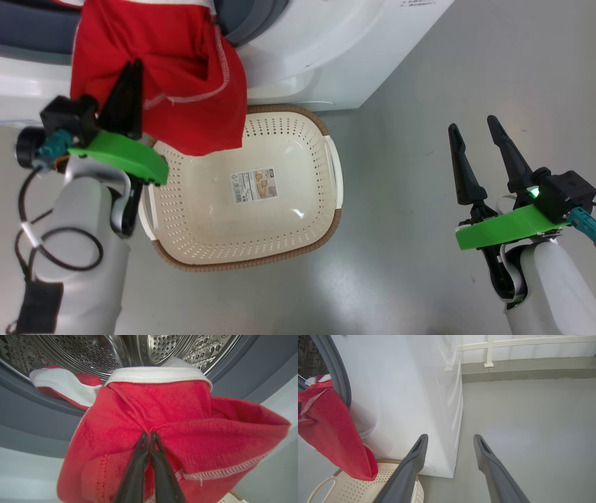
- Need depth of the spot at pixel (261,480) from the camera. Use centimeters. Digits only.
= 40.3
